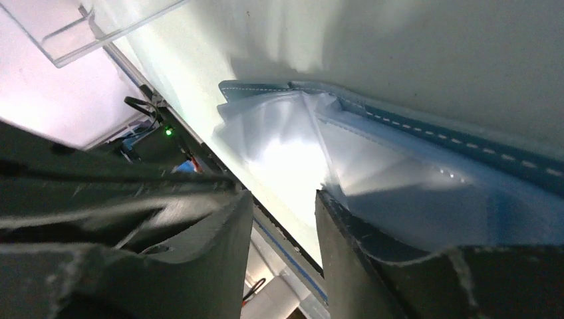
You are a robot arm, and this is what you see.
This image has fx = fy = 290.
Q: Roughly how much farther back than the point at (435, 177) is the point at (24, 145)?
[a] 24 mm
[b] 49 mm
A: b
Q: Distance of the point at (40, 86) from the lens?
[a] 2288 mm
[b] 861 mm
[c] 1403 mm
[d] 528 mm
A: d
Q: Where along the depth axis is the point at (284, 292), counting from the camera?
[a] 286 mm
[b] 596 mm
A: b
